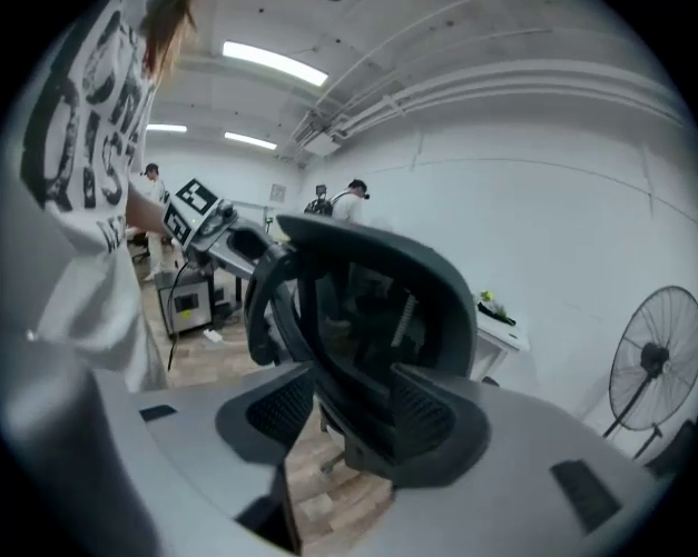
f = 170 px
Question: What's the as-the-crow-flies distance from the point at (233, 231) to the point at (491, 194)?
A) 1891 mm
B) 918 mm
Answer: A

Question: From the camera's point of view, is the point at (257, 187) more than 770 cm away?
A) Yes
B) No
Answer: B

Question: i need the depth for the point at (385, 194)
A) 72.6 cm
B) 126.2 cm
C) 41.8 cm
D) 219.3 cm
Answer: D

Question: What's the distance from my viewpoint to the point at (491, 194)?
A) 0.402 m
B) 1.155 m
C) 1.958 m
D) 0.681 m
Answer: B

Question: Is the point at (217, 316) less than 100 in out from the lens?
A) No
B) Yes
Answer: B

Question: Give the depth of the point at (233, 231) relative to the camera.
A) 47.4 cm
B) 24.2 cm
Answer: B

